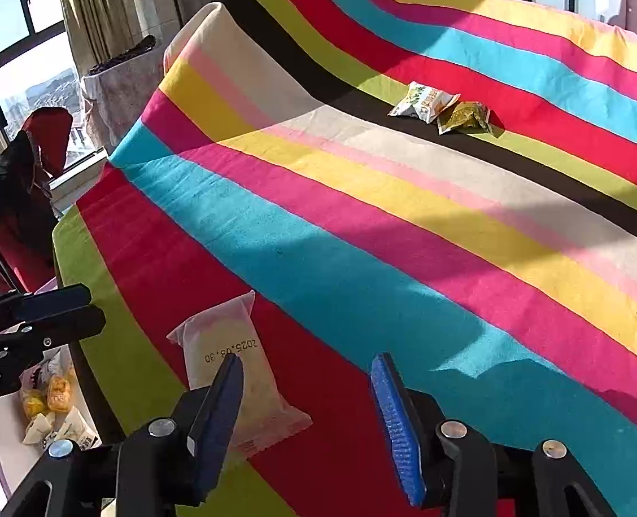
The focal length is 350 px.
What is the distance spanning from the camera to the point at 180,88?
1.158 ft

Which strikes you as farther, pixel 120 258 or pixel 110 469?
pixel 120 258

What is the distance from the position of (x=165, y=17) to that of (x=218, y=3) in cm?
165.6

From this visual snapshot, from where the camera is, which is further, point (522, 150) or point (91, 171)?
point (91, 171)

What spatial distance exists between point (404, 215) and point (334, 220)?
51mm

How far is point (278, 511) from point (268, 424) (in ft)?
0.128

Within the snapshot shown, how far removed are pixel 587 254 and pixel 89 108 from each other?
2392mm

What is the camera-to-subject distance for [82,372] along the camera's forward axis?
0.565 ft

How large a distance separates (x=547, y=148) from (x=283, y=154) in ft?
0.933

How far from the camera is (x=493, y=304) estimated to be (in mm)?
178

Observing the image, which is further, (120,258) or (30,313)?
(120,258)

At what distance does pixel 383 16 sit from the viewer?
1.436 ft

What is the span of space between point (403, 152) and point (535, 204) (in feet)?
0.437

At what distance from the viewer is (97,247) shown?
0.871 feet

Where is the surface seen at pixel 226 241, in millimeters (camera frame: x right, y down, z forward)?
(-66, -12, 244)

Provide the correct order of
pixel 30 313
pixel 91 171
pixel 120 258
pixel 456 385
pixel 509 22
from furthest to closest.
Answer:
pixel 91 171
pixel 509 22
pixel 120 258
pixel 30 313
pixel 456 385

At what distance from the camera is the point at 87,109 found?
175.9 cm

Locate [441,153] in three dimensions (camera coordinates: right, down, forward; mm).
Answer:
(118, -102, 311)

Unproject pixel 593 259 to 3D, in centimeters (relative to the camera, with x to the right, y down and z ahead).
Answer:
(19.7, -0.3, 19.2)

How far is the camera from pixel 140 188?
33.0cm

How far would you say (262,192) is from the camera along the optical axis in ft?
0.941

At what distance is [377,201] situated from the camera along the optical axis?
0.259 m

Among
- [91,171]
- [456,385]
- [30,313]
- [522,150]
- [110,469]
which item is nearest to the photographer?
[110,469]
